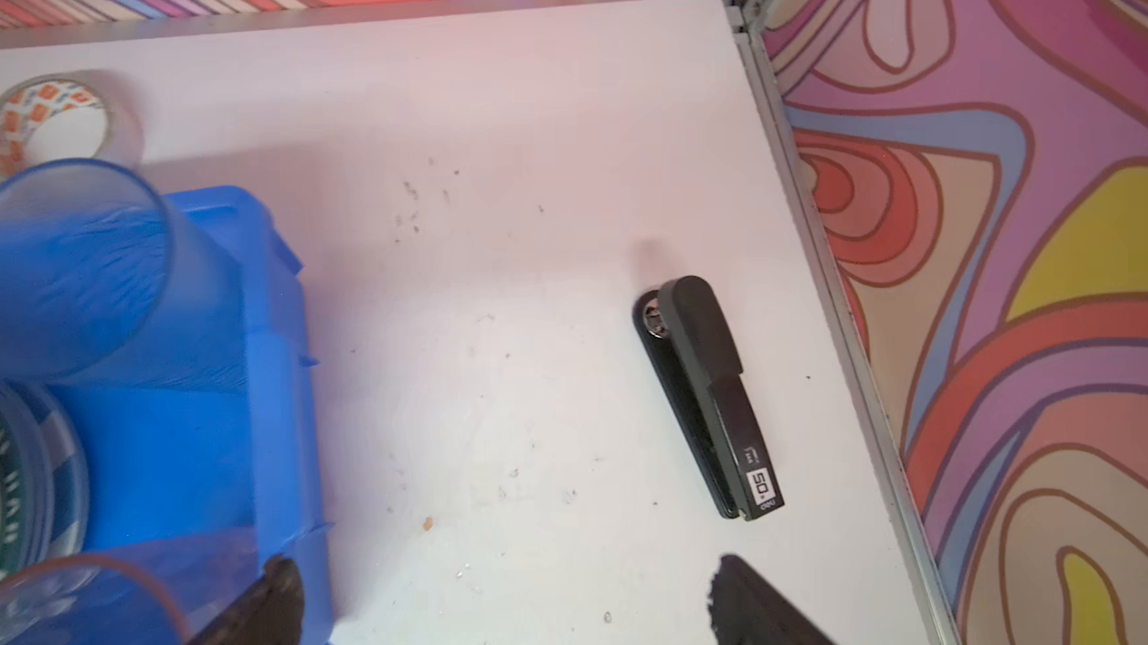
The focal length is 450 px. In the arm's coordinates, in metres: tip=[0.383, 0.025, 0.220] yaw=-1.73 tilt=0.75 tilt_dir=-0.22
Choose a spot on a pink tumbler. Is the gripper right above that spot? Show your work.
Pink tumbler: pixel (36, 626)
Where the gripper would land: (488, 503)
Error right in the picture ≈ -0.146 m
Error up in the picture ≈ -0.022 m
Picture right, in the arm's axes = (cos(yaw), sin(yaw)) = (cos(-1.73), sin(-1.73)) = (-0.159, -0.987)
Picture up, in the arm's axes = (-sin(yaw), cos(yaw)) = (0.987, -0.159)
Move = error right × picture right + error up × picture up = -0.146 × (-0.159, -0.987) + (-0.022) × (0.987, -0.159) = (0.002, 0.148) m
Target = tip + move = (0.383, 0.025) + (0.002, 0.148) = (0.385, 0.173) m
Distance to move = √(0.002² + 0.148²) = 0.148 m
Lined up (within 0.02 m)? 0.148 ≥ 0.02, so no
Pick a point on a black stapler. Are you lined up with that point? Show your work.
Black stapler: pixel (711, 400)
Where the gripper would land: (488, 503)
Error right in the picture ≈ 0.135 m
Error up in the picture ≈ 0.057 m
Picture right, in the arm's axes = (cos(yaw), sin(yaw)) = (cos(-1.73), sin(-1.73)) = (-0.159, -0.987)
Picture up, in the arm's axes = (-sin(yaw), cos(yaw)) = (0.987, -0.159)
Move = error right × picture right + error up × picture up = 0.135 × (-0.159, -0.987) + 0.057 × (0.987, -0.159) = (0.035, -0.142) m
Target = tip + move = (0.383, 0.025) + (0.035, -0.142) = (0.418, -0.117) m
Distance to move = √(0.035² + (-0.142)²) = 0.146 m
Lined up (within 0.02 m)? 0.146 ≥ 0.02, so no
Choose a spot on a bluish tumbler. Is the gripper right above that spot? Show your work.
Bluish tumbler: pixel (63, 262)
Where the gripper would land: (488, 503)
Error right in the picture ≈ -0.198 m
Error up in the picture ≈ 0.108 m
Picture right, in the arm's axes = (cos(yaw), sin(yaw)) = (cos(-1.73), sin(-1.73)) = (-0.159, -0.987)
Picture up, in the arm's axes = (-sin(yaw), cos(yaw)) = (0.987, -0.159)
Move = error right × picture right + error up × picture up = -0.198 × (-0.159, -0.987) + 0.108 × (0.987, -0.159) = (0.138, 0.178) m
Target = tip + move = (0.383, 0.025) + (0.138, 0.178) = (0.521, 0.203) m
Distance to move = √(0.138² + 0.178²) = 0.225 m
Lined up (within 0.02 m)? 0.225 ≥ 0.02, so no
